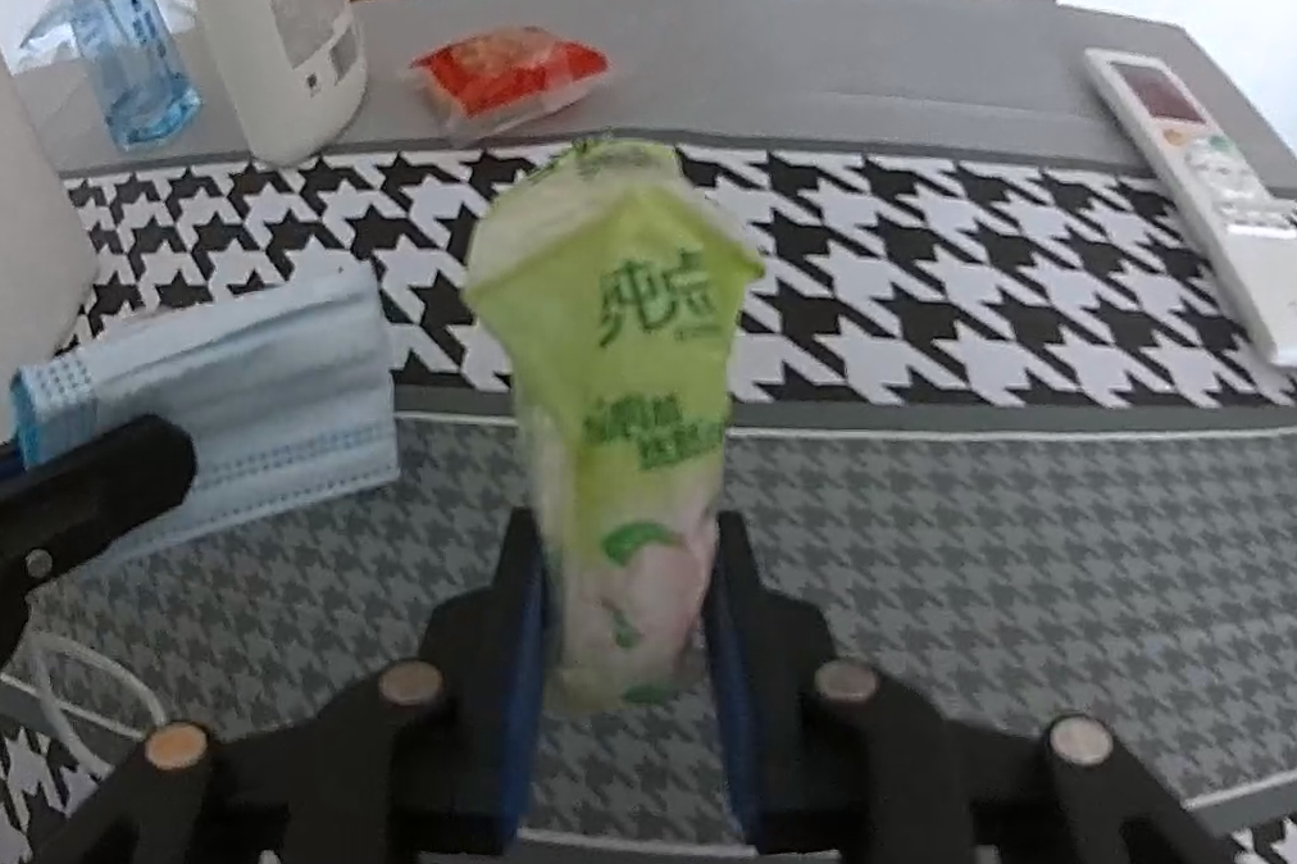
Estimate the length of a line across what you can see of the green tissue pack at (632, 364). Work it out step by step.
Real size: about 6.8 cm
Opposite edges: (580, 144), (695, 629)
Size in the image = sqrt((695 - 580)^2 + (629 - 144)^2) = 498 px
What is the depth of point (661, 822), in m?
0.135
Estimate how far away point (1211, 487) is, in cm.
17.1
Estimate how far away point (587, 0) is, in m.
0.379
